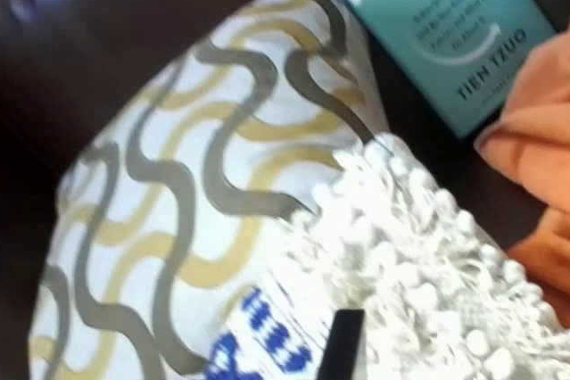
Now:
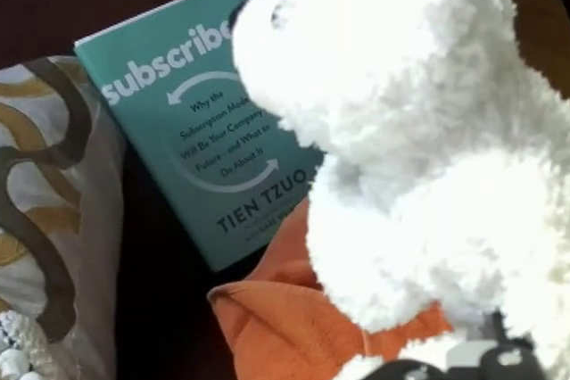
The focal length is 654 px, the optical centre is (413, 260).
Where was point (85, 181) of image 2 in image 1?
[354, 68]
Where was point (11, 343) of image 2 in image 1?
[392, 155]
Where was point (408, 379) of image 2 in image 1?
on the gripper
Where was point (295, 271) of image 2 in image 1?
[554, 101]
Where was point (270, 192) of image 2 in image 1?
[497, 56]
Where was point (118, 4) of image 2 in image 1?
out of view
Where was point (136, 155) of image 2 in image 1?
[379, 46]
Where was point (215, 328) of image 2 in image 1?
[476, 180]
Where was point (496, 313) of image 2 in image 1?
moved
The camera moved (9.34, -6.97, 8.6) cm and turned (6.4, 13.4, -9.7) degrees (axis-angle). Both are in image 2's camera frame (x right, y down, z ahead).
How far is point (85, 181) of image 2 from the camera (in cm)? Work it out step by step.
Same point in image 1: (354, 68)
Lens distortion: small
Corrected for the turn = (354, 68) rotated by (-6.4, -13.4, 9.7) degrees = (226, 118)
Disparity in x = 226 − 85 = 141 px
Pixels from centre = 226 − 413 = -187 px
Depth = (focal length × move right − pixels from centre × move ahead) / disparity = (654 × 9.34 − (-187) × 8.6) / 141 = (6108.36 − (-1608.2)) / 141 = 7716.56 / 141 = 54.7 cm
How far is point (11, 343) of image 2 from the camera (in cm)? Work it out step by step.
Same point in image 1: (392, 155)
Lens distortion: small
Corrected for the turn = (392, 155) rotated by (-6.4, -13.4, 9.7) degrees = (249, 211)
Disparity in x = 249 − 11 = 238 px
Pixels from centre = 249 − 413 = -164 px
Depth = (focal length × move right − pixels from centre × move ahead) / disparity = (654 × 9.34 − (-164) × 8.6) / 238 = (6108.36 − (-1410.4)) / 238 = 7518.76 / 238 = 31.6 cm
